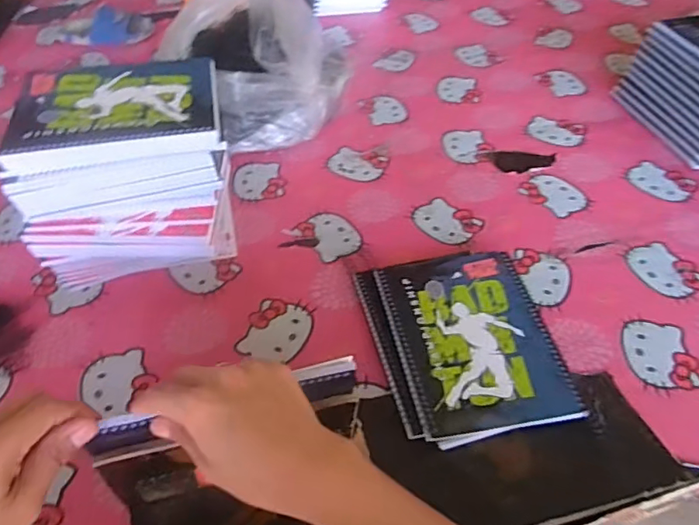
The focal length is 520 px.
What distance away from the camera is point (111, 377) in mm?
530

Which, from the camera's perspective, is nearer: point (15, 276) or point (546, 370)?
point (546, 370)

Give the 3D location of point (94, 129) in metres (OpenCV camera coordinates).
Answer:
(-0.243, -0.126, 0.470)

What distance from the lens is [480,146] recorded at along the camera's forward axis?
0.799m

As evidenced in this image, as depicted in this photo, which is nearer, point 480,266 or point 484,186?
point 480,266

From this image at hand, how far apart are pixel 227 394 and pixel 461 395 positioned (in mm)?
276

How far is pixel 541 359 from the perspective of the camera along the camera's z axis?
1.800ft

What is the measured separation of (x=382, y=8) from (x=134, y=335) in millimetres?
859

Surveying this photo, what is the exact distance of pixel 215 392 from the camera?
32.0cm

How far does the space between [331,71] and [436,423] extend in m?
0.515

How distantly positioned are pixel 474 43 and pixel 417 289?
64.3cm

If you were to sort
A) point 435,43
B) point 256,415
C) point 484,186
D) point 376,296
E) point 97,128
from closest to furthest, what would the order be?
1. point 256,415
2. point 97,128
3. point 376,296
4. point 484,186
5. point 435,43

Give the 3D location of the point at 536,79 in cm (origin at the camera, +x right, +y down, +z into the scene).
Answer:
(32.7, -32.3, 93.5)

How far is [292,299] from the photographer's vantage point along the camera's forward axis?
60.5 cm

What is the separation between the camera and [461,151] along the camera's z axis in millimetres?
790

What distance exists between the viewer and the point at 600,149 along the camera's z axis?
80.9 cm

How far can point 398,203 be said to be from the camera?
2.357 feet

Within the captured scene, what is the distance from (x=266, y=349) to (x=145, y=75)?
1.057ft

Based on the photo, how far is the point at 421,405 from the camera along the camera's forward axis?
51.2cm

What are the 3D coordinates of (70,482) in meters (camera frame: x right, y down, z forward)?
(-0.254, 0.199, 0.462)

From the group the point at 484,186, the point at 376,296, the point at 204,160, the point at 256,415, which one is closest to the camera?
the point at 256,415

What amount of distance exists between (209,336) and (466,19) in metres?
0.880

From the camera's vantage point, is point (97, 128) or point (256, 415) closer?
point (256, 415)
